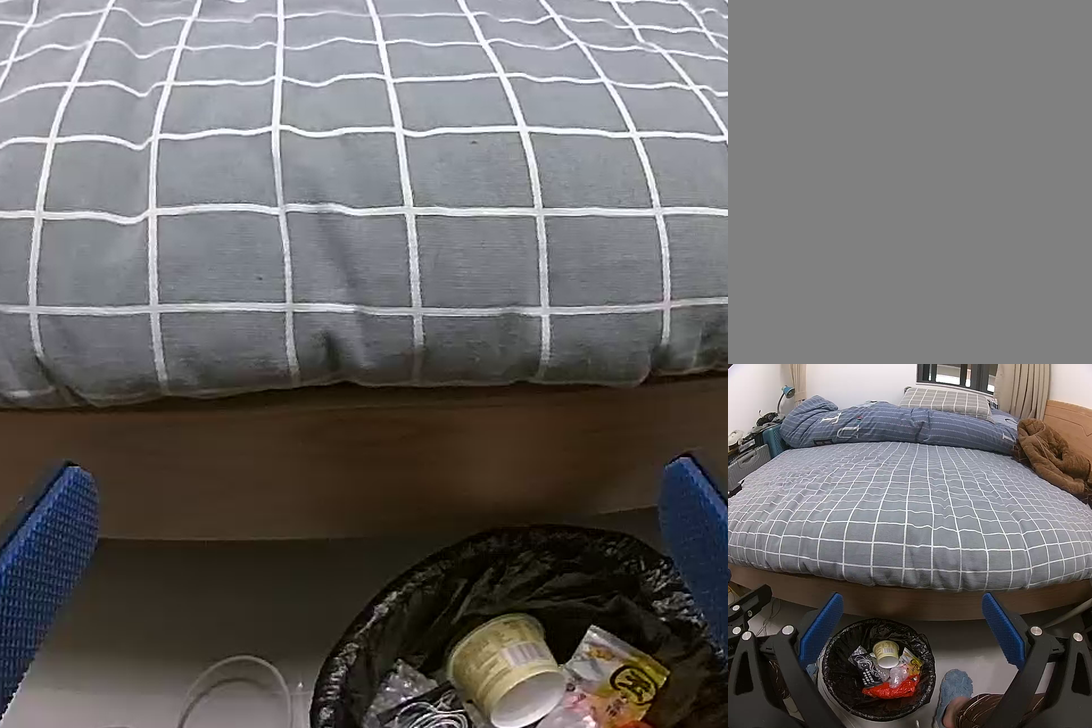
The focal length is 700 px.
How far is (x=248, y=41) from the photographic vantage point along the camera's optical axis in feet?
1.020

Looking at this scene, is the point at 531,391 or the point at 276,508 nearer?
the point at 531,391

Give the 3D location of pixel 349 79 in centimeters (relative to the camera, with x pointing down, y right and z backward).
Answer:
(-12.2, -0.6, -28.3)

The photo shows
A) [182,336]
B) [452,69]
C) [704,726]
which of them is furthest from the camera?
[704,726]

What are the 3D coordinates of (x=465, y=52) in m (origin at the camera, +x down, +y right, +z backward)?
(-0.142, 0.047, -0.297)

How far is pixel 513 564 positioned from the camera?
45.7cm

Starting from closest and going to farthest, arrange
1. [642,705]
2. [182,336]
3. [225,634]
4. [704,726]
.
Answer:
[182,336], [704,726], [642,705], [225,634]

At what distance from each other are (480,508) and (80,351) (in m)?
0.266

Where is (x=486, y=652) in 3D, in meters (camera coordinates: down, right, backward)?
(0.222, 0.092, -0.499)

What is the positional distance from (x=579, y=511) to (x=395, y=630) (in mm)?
145

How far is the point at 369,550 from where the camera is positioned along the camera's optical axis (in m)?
0.695

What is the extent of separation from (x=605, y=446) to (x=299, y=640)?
0.405m

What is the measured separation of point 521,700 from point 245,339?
38.8 cm

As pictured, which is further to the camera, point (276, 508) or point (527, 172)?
point (276, 508)

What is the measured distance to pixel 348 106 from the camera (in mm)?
271

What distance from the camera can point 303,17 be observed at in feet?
1.073

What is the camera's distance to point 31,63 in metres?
0.290

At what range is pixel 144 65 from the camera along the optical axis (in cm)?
29.1

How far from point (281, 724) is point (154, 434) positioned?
1.335 ft

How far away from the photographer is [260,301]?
248 millimetres

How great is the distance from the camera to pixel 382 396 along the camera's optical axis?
0.310 metres

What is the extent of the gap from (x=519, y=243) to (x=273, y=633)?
52.3 cm

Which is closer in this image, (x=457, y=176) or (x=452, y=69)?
(x=457, y=176)
